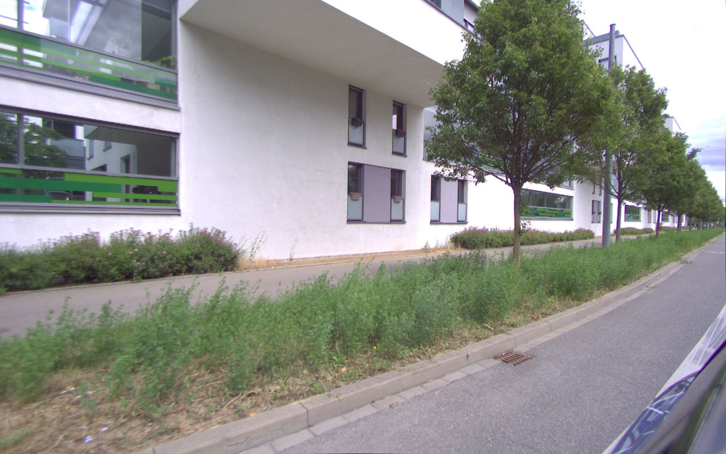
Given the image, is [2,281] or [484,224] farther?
[484,224]

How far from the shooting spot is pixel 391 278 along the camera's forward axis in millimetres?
7646

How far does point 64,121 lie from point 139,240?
117 inches

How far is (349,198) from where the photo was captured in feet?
47.3

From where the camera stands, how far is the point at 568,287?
701 centimetres

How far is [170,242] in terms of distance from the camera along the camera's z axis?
9.86 m

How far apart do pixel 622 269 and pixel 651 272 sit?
3.37 metres

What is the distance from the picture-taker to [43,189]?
8.14 meters

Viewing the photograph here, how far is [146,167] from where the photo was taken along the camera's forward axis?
13.0 metres

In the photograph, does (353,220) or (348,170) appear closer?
(353,220)

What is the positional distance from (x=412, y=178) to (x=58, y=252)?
13030mm

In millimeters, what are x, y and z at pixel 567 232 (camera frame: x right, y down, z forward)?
(15575, 679, 27942)

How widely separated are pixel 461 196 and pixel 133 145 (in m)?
15.7

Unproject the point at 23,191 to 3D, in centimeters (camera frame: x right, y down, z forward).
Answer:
(-710, -63, 796)

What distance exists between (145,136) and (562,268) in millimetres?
11755

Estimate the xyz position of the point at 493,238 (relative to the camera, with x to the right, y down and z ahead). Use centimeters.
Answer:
(709, 80, 1967)

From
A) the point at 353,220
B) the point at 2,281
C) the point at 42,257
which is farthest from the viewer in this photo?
the point at 353,220

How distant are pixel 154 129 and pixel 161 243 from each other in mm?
3102

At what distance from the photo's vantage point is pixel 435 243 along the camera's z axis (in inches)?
724

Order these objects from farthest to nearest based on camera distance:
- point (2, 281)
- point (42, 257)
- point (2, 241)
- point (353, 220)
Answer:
point (353, 220)
point (2, 241)
point (42, 257)
point (2, 281)

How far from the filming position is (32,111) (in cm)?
799

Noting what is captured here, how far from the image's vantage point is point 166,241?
339 inches
